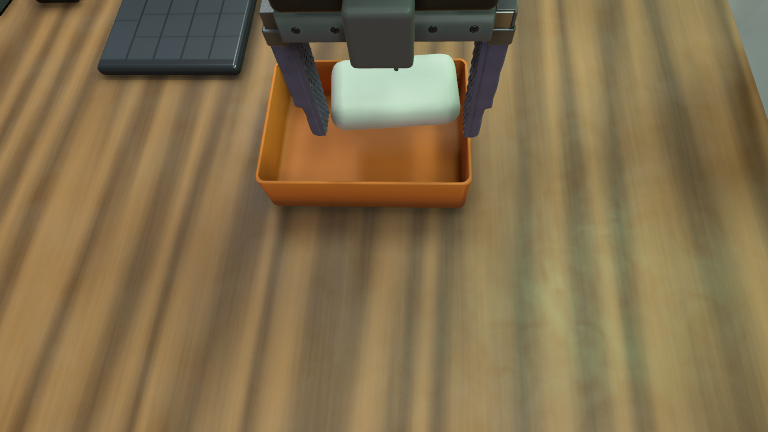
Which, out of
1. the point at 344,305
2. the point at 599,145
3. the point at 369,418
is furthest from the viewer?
the point at 599,145

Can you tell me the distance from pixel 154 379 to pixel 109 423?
44 mm

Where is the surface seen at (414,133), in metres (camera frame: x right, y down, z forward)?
(0.030, -0.081, 0.426)

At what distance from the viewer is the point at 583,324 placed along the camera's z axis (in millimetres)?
351

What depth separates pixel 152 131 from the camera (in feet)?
1.478

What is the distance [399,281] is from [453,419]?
11.4cm

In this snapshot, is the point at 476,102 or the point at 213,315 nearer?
the point at 476,102

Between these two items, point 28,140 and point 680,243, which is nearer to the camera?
point 680,243

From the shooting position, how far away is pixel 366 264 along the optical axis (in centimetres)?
38.1

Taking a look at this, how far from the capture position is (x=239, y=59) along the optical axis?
46.6 cm

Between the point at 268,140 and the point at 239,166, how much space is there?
0.058m

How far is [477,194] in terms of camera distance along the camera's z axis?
40.0 cm

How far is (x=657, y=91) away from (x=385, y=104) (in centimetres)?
28.5

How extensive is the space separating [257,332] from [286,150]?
0.570 ft

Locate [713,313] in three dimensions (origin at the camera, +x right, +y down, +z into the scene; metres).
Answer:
(0.263, 0.078, 0.348)

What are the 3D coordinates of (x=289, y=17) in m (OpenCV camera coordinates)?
(-0.048, -0.100, 0.220)

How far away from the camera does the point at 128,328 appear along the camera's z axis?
0.373 m

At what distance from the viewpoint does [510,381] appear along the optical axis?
1.109ft

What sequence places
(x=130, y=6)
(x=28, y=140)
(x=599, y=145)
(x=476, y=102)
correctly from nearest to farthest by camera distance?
(x=476, y=102), (x=599, y=145), (x=28, y=140), (x=130, y=6)

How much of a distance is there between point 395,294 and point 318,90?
176 millimetres

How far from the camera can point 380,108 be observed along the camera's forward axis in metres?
0.341

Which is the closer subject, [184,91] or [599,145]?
[599,145]

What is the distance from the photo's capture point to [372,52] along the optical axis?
0.686 ft
